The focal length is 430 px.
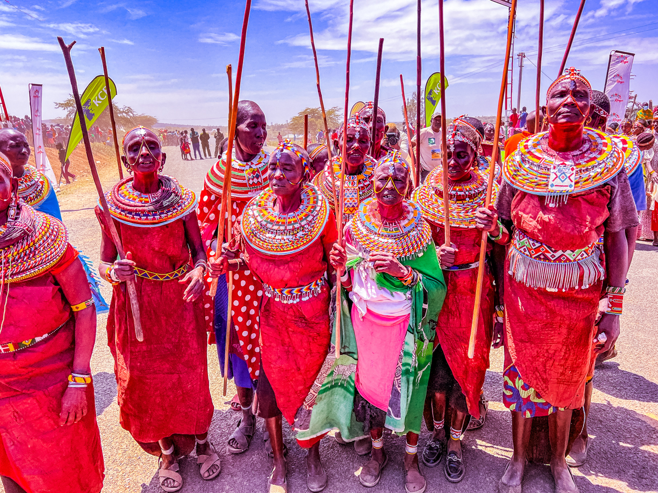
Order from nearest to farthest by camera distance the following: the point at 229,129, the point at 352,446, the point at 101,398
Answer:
the point at 229,129 < the point at 352,446 < the point at 101,398

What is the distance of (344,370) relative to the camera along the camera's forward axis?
9.61ft

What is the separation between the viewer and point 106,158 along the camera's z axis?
102 ft

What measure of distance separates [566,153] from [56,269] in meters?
2.77

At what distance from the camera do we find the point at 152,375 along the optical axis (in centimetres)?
288

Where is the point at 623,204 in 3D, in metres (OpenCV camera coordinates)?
(1.61, -0.23, 2.36)

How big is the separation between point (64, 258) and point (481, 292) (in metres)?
2.46

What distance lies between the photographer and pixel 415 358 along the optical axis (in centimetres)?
279

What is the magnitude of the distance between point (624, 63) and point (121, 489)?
11851mm

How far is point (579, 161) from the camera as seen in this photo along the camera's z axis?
2334mm

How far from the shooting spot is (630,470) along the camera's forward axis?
114 inches

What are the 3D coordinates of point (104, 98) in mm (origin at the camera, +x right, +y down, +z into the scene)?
(-2089, -1380, 4004)

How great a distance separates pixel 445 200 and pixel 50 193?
356 cm

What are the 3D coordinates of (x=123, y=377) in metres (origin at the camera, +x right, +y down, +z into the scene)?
(-1.37, 0.87, 2.87)

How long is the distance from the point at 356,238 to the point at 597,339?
157 centimetres

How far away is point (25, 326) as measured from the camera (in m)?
2.10

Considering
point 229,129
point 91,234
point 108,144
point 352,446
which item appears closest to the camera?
point 229,129

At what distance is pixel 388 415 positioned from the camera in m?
2.82

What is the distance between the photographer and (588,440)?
3.25 m

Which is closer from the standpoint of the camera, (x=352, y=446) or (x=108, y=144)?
(x=352, y=446)

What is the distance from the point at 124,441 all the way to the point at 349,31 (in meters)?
3.48

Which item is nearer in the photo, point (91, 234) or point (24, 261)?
point (24, 261)

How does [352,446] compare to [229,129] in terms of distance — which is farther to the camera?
[352,446]
